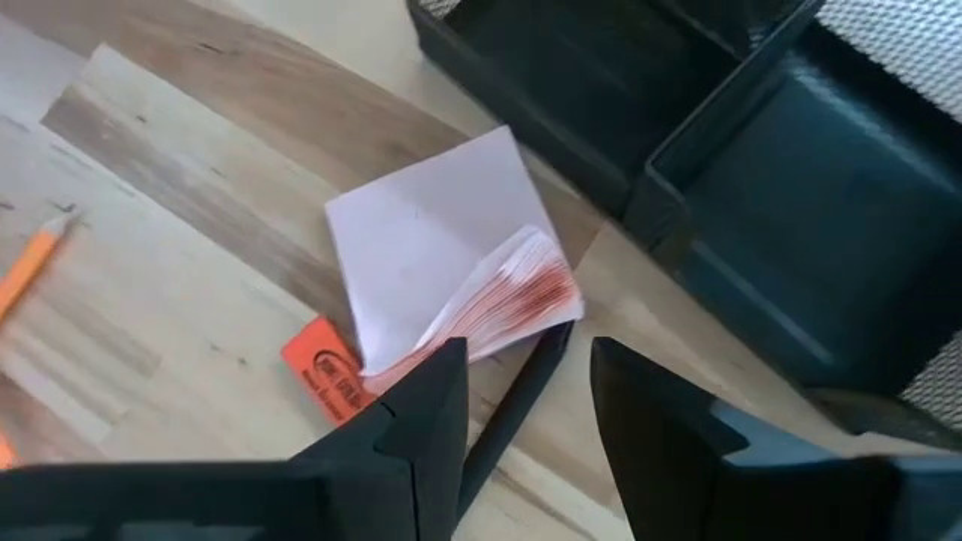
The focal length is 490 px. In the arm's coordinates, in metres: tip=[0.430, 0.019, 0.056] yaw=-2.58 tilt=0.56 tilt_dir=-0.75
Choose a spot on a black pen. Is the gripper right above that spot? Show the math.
Black pen: pixel (504, 414)
Where the gripper would land: (547, 355)
Gap right in the image ≈ -0.014 m
Gap up in the image ≈ -0.019 m
Image right, in the arm's axes = (cos(yaw), sin(yaw)) = (cos(-2.58), sin(-2.58)) = (-0.846, -0.533)
Image up, in the arm's axes = (-sin(yaw), cos(yaw)) = (0.533, -0.846)
Move = gap right × image right + gap up × image up = -0.014 × (-0.846, -0.533) + (-0.019) × (0.533, -0.846) = (0.002, 0.024) m
Target = tip + move = (0.430, 0.019) + (0.002, 0.024) = (0.432, 0.043) m
Length of the move = √(0.002² + 0.024²) = 0.024 m
Lined up (within 0.02 m)? 0.024 ≥ 0.02, so no
